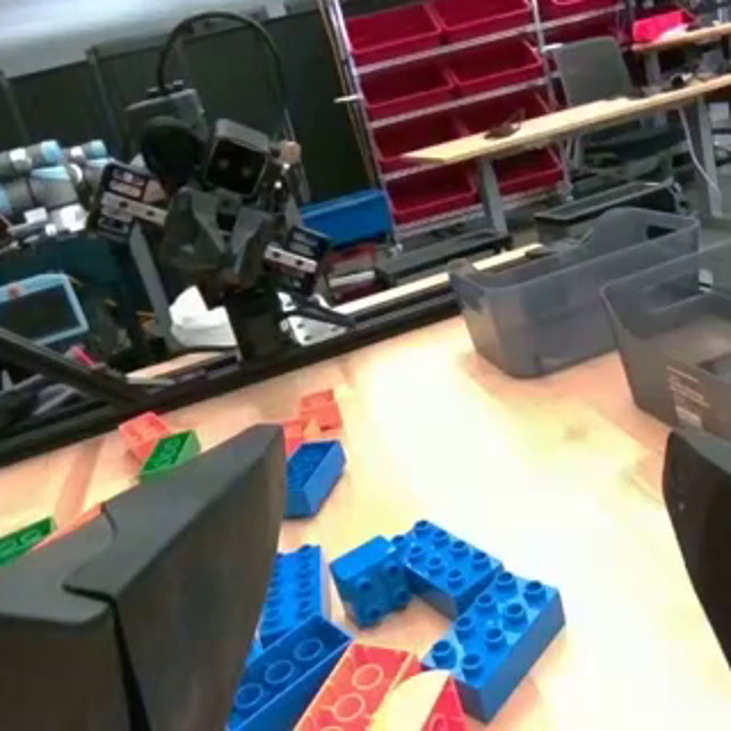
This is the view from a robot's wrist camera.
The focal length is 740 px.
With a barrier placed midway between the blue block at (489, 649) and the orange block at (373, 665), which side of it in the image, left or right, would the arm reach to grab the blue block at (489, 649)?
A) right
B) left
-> A)
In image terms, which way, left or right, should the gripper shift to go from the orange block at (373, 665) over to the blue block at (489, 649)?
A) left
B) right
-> B)
